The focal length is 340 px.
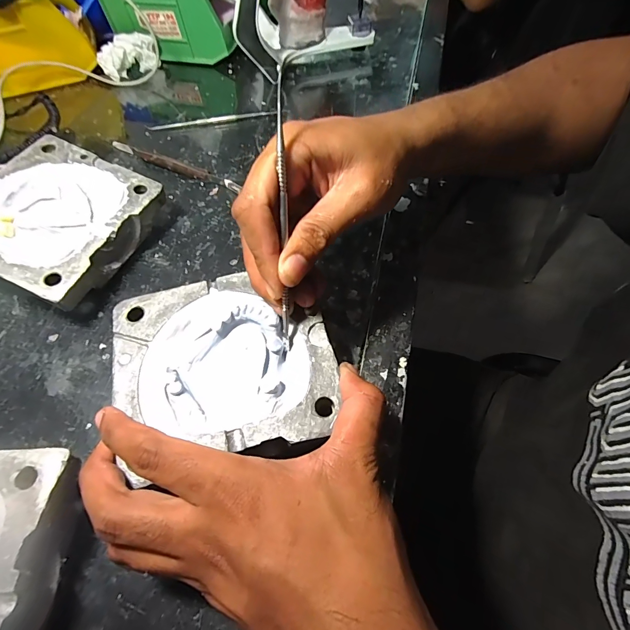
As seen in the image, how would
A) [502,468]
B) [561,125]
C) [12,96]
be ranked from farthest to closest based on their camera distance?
[12,96] > [502,468] > [561,125]

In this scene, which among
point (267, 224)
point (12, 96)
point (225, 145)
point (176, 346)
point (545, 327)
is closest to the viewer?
point (267, 224)

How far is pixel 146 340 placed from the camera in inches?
8.21

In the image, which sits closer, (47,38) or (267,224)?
(267,224)

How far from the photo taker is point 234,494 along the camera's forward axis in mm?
141

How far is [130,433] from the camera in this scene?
161 millimetres

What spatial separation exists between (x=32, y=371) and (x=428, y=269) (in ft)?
3.815

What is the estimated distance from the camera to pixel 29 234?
25.2cm

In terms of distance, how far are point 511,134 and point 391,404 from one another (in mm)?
208

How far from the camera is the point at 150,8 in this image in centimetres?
43.7

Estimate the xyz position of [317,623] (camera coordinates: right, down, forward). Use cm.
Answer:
(0.1, 11.2, 12.5)

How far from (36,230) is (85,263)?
0.150 ft

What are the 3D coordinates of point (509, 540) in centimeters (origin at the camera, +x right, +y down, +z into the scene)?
(15.4, 17.8, 27.0)

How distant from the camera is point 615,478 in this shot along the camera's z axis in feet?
0.617

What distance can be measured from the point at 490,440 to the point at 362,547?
27.2 cm

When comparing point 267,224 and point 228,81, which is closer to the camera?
point 267,224

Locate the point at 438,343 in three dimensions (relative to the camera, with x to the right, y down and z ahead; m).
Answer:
(0.447, 0.102, 1.236)

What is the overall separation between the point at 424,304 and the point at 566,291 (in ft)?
1.586

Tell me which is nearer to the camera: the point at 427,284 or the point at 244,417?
the point at 244,417

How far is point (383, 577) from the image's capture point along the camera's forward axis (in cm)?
13.4

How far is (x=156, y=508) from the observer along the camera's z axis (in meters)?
0.148

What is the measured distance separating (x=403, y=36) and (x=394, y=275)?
0.431 m

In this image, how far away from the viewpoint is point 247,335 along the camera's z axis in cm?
21.3
